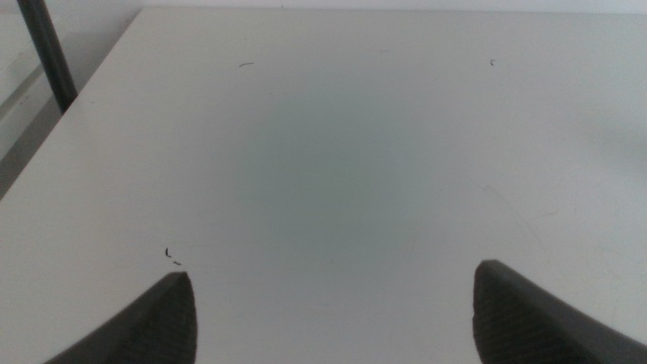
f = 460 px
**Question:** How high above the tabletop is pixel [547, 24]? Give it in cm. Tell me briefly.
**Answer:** Relative to the tabletop, the height of pixel [547, 24] is 0 centimeters.

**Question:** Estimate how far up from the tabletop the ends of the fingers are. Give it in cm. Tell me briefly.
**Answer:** The fingertips are 12 centimeters off the tabletop.

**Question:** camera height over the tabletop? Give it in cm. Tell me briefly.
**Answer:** The lens's height over the tabletop is 22 centimeters.

